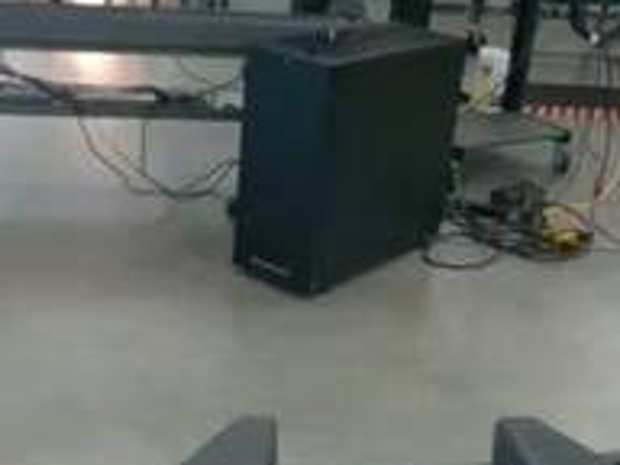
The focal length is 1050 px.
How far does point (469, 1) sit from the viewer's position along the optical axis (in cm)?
401.5

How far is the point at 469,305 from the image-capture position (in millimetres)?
2556

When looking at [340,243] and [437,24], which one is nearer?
[340,243]

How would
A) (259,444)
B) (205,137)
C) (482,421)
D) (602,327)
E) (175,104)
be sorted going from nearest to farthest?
(259,444) < (482,421) < (602,327) < (175,104) < (205,137)

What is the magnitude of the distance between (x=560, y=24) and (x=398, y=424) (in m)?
2.485

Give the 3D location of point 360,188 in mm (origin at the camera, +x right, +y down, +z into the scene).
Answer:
(119, -102, 2510)

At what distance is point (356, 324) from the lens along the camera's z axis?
7.930 ft

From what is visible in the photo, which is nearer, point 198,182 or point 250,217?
point 250,217

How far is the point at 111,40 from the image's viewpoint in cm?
261.9

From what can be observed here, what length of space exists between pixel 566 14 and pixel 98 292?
7.672 ft

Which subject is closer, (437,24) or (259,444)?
(259,444)

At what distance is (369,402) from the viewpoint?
210.2 cm

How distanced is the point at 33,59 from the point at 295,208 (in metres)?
1.130

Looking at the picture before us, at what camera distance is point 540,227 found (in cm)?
299.9

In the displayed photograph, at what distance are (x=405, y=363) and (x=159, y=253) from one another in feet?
2.515

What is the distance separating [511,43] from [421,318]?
1.510 m

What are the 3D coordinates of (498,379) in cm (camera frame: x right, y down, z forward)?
(40.2, 31.4, 222.6)

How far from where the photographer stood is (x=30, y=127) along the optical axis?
3538 millimetres

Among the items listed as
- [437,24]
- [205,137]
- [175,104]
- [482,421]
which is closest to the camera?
[482,421]

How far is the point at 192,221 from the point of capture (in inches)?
115.02

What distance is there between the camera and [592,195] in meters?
3.359

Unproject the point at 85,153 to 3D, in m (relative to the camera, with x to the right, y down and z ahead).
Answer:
(-0.717, -0.251, 3.350)

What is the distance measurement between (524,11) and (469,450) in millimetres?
2034
